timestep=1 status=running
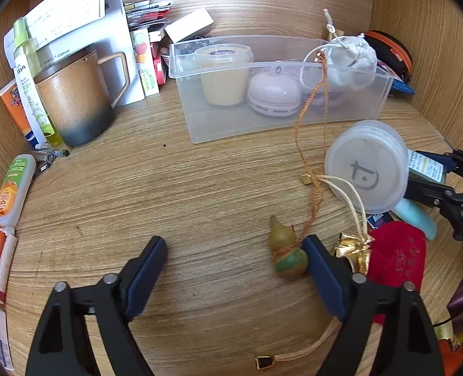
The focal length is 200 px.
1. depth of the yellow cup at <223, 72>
Along the camera's viewing axis, the yellow cup at <223, 72> is 128 millimetres out.
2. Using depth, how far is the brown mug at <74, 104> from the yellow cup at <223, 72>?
A string stretched from the brown mug at <74, 104> to the yellow cup at <223, 72> would measure 169 millimetres.
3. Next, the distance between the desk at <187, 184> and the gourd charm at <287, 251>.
The distance of the desk at <187, 184> from the gourd charm at <287, 251> is about 92 millimetres.
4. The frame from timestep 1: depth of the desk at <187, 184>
The depth of the desk at <187, 184> is 152 millimetres.
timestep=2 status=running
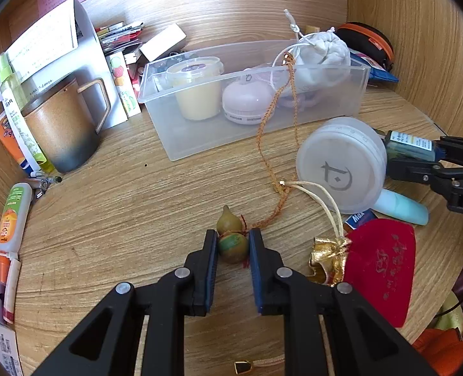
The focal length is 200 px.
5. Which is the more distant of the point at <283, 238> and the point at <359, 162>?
When the point at <283, 238> and the point at <359, 162> are compared by camera distance, the farther is the point at <283, 238>.
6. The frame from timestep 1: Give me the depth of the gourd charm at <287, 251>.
Measured from the camera, the gourd charm at <287, 251> is 99 millimetres away.
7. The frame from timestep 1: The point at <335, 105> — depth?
The camera sees the point at <335, 105> at a depth of 183 millimetres.
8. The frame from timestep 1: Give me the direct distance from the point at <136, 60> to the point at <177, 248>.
Measured in 3D, the distance from the point at <136, 60> to the point at <177, 248> is 255 millimetres.
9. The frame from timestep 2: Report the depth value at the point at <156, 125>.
The depth of the point at <156, 125> is 151 millimetres.
